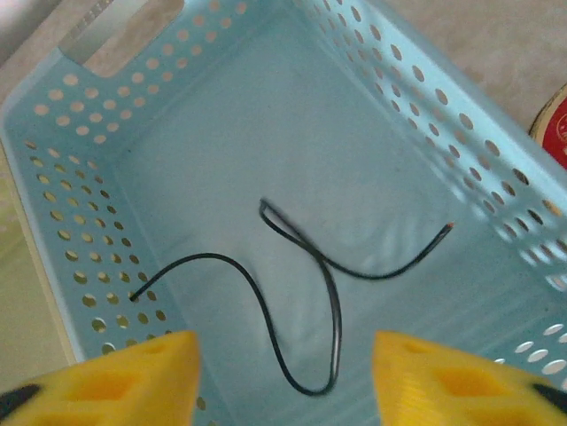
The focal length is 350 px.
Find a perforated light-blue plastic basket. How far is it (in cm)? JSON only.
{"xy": [317, 106], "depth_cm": 23.4}
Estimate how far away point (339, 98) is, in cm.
23.0
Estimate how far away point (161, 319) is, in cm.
22.3
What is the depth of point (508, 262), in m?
0.182
